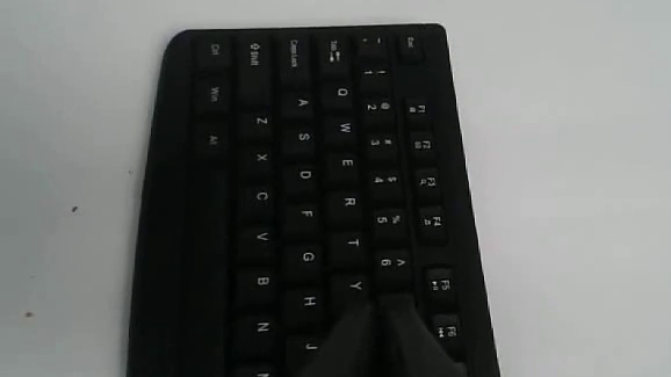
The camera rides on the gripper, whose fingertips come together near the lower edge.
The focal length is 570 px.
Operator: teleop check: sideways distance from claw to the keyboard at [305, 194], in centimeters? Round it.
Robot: 3 cm to the left.
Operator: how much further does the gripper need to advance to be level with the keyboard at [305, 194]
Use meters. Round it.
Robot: ~0.14 m.
